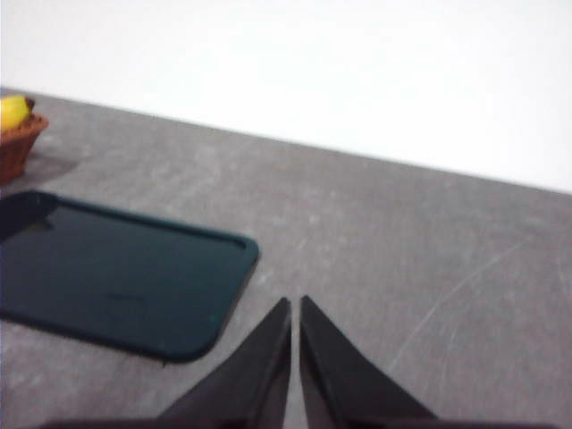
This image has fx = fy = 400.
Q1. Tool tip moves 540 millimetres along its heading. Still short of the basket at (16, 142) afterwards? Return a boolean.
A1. False

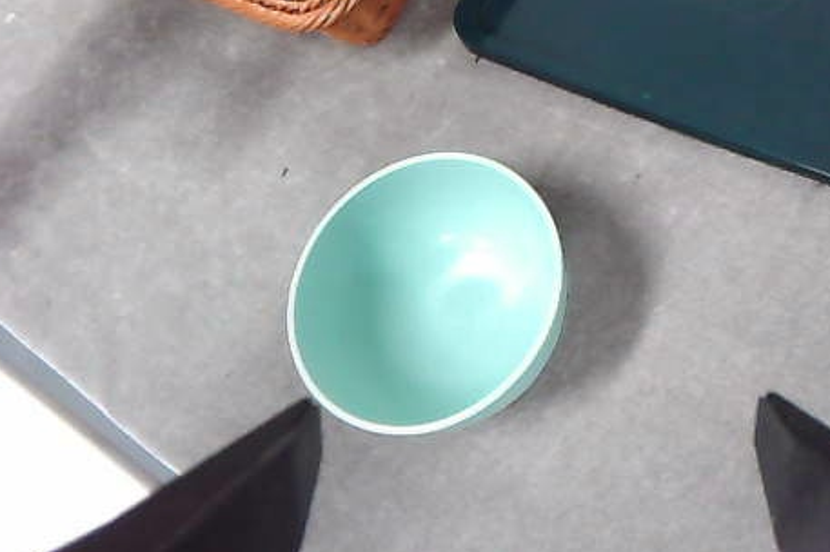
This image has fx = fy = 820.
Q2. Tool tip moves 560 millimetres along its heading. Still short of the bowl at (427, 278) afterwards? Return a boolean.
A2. False

